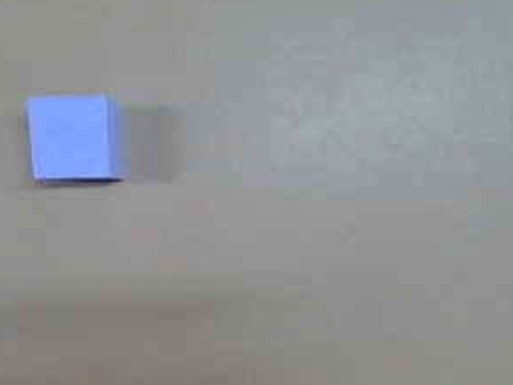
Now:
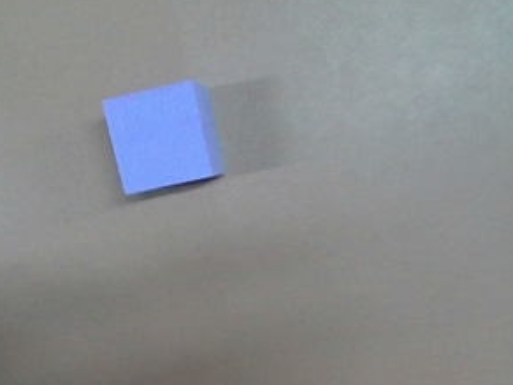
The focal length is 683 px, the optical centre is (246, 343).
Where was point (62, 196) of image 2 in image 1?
out of view
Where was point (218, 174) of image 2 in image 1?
[117, 178]
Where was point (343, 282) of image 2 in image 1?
[209, 288]
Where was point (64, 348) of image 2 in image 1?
out of view
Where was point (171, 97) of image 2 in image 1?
[85, 106]
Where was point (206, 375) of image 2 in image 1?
[80, 348]
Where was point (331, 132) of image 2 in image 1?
[217, 162]
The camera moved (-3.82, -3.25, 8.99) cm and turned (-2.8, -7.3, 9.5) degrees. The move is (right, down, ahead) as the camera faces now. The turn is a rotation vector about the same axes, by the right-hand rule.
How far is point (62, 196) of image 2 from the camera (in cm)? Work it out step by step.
Match in image 1: out of view, so can't triangulate
Estimated depth: about 50.6 cm
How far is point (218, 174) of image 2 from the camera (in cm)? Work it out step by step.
Match in image 1: (117, 178)
Lens distortion: small
Corrected for the turn = (117, 178) rotated by (2.8, 7.3, -9.5) degrees = (176, 162)
Shift in x = 176 - 218 = -42 px
Pixels from centre = 176 - 246 = -70 px
Depth = (focal length * move right - pixels from centre * move ahead) / shift = (683 * (-3.82) - (-70) * 8.99) / (-42) = (-2609.06 - (-629.3)) / (-42) = -1979.76 / (-42) = 47.1 cm
